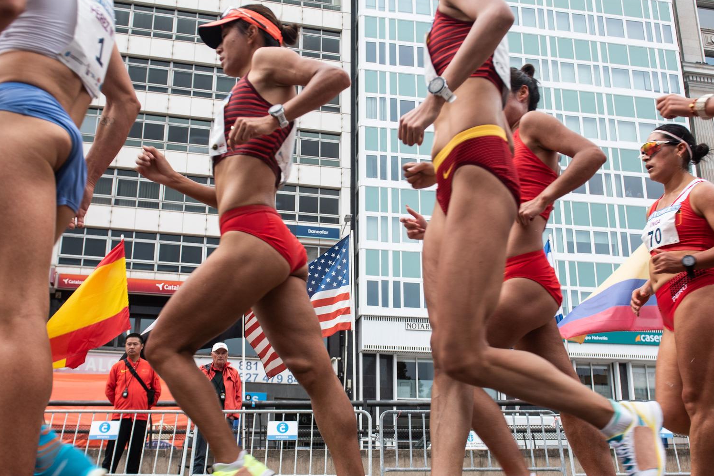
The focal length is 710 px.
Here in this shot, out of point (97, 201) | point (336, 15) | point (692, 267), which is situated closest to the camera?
point (692, 267)

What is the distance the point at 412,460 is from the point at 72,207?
7.14 meters

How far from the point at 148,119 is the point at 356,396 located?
15.7 metres

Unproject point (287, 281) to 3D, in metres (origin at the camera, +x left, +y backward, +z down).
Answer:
(0.30, -3.03, 0.19)

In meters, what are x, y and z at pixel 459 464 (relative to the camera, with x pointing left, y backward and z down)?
(-0.38, -2.59, 0.84)

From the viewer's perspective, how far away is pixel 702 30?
1607 inches

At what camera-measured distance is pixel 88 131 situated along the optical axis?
31463 millimetres

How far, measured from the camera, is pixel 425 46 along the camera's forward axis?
10.1 feet

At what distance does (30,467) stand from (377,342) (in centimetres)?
3051

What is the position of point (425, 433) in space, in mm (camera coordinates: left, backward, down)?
(-863, -8934, 2482)

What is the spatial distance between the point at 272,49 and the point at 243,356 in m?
19.9

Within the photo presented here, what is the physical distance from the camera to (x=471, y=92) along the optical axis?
8.93 ft

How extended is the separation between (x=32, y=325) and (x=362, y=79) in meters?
34.9

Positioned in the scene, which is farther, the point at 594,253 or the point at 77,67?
the point at 594,253

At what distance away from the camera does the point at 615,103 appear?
3871cm

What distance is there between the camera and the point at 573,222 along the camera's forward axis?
36.0 m

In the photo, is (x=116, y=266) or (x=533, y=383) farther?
(x=116, y=266)

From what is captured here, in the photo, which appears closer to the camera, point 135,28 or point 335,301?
point 335,301

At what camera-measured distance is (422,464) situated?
8.67 metres

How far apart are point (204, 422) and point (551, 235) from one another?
34.1 metres

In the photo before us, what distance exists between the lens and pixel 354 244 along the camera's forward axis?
34226 millimetres

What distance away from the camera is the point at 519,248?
3.44m

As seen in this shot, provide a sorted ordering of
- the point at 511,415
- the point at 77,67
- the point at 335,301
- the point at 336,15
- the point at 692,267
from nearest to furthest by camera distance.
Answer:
the point at 77,67 → the point at 692,267 → the point at 511,415 → the point at 335,301 → the point at 336,15
